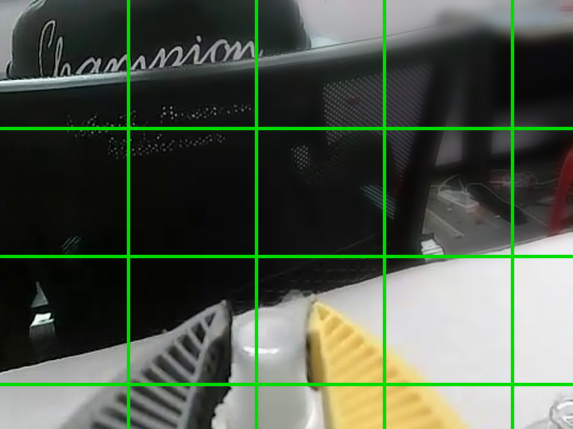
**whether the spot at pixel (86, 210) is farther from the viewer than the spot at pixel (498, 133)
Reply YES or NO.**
NO

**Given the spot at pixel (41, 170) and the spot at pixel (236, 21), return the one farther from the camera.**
spot at pixel (236, 21)

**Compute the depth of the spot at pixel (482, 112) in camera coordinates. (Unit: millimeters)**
1987

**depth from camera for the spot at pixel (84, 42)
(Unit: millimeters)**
697

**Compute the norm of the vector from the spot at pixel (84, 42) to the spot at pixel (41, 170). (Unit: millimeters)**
317

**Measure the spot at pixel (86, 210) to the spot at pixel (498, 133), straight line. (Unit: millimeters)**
2011

